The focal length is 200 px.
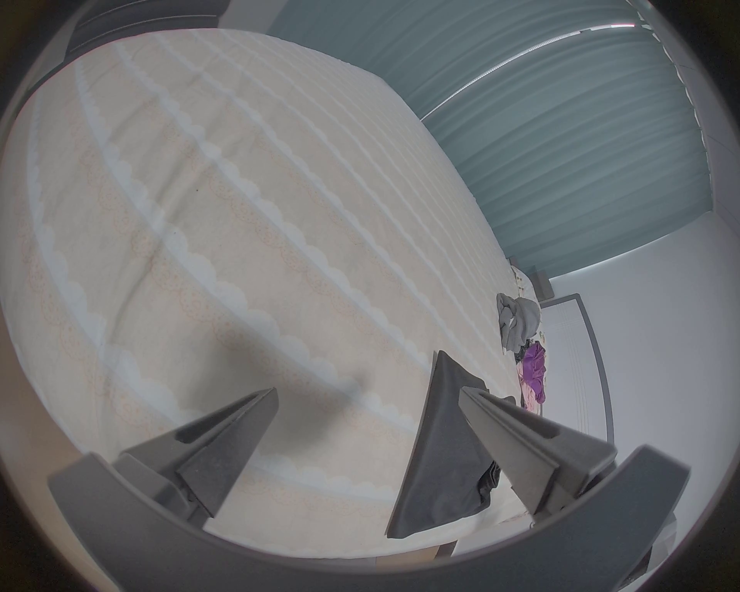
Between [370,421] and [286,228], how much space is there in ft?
0.609

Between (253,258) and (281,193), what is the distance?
7.5 centimetres

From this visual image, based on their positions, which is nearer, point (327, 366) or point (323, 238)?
point (327, 366)

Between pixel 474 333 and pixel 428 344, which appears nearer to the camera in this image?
pixel 428 344

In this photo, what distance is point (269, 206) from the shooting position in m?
0.154

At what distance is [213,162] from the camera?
0.403ft

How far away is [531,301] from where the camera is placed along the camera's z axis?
1.796 ft

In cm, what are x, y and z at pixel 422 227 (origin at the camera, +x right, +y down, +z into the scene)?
(9.6, -12.4, 34.2)

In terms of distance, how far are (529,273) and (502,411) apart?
209.2 cm

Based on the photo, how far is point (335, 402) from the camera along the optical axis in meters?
0.146

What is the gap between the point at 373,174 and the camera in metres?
0.286

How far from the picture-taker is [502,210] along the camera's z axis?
1.279m

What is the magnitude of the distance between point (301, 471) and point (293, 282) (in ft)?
0.466

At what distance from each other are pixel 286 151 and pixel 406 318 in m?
0.236

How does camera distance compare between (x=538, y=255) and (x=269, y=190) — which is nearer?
(x=269, y=190)

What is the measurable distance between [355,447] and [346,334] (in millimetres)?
98

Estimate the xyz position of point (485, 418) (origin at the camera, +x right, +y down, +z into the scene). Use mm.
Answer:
(48, 50, 67)

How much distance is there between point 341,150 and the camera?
9.78 inches

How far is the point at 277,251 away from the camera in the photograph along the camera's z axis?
0.493 feet

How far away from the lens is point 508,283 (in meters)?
0.929

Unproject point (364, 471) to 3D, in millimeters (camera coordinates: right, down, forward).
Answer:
(-4, 151, 139)

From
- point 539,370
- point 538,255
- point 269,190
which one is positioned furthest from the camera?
point 538,255

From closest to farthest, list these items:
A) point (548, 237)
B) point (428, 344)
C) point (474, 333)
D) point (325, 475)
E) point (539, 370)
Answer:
point (325, 475)
point (428, 344)
point (474, 333)
point (539, 370)
point (548, 237)
